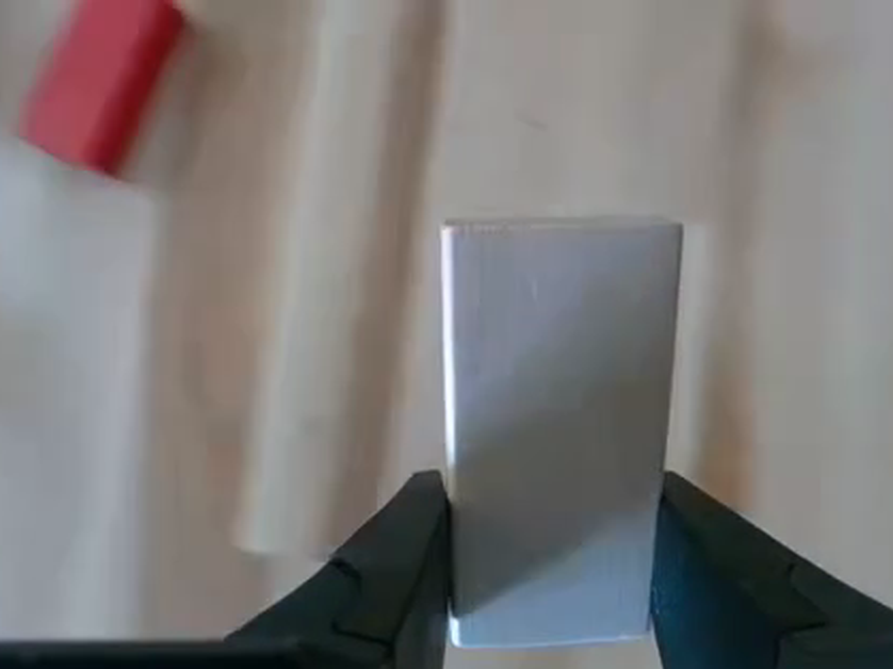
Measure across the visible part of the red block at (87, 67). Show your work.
Actual size ≈ 3.4 cm
Edges: (52, 52), (151, 95)
Size in the image = √((151 − 52)² + (95 − 52)²) = 108 px
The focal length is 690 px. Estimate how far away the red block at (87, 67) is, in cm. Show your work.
Depth = focal length × actual size / size in the image = 690 × 3.4 / 108 = 21.7 cm
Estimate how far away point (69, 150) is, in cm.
21.9
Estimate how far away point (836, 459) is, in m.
0.194
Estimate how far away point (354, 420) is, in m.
0.213
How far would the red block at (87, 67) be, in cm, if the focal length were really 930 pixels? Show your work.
Depth = focal length × actual size / size in the image = 930 × 3.4 / 108 = 29.3 cm
